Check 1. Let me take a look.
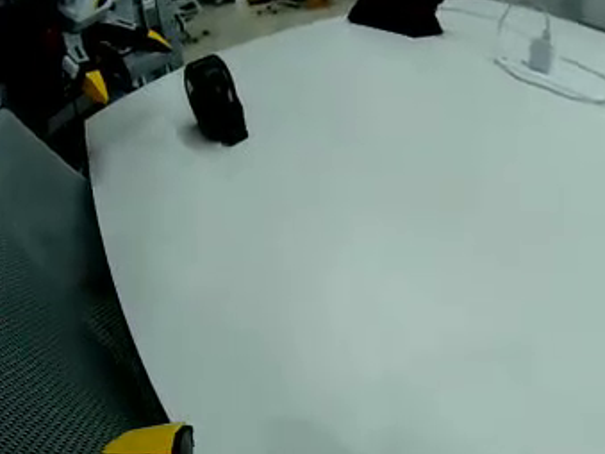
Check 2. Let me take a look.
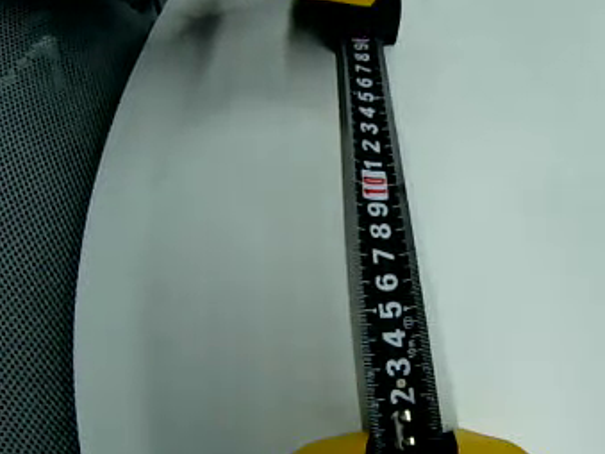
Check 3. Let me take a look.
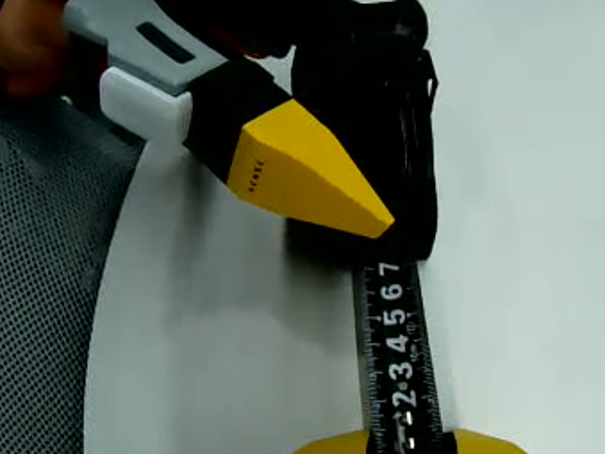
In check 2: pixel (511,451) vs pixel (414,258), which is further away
pixel (414,258)
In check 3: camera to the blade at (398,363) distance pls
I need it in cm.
10.8
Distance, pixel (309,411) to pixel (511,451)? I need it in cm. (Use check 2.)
7.4
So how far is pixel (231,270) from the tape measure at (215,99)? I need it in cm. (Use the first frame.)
22.4
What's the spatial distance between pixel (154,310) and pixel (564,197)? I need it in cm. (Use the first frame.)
32.8
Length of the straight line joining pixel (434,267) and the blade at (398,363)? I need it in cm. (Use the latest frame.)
5.0
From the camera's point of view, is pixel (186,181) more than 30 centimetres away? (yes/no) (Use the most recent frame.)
No
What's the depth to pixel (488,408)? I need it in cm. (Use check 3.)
11.0
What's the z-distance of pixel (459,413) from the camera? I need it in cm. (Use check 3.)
11.3
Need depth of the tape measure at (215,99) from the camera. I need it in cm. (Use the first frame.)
40.1
